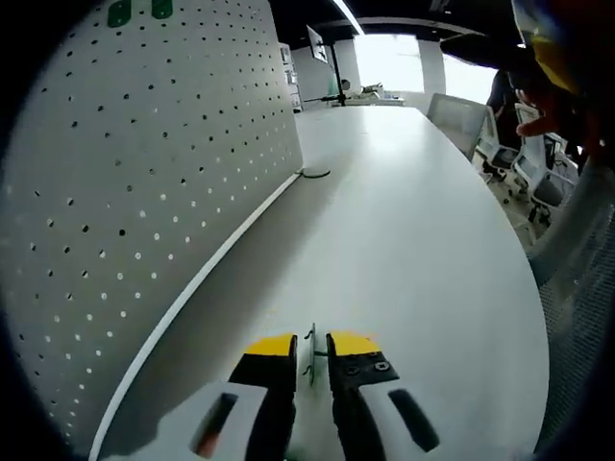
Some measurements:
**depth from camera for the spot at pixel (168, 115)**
12.7 cm

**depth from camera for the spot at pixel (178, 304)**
17.8 cm

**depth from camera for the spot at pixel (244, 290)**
18.5 cm

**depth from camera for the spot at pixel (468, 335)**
10.8 cm

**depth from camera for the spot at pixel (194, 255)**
19.1 cm

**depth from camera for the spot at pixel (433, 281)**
15.3 cm

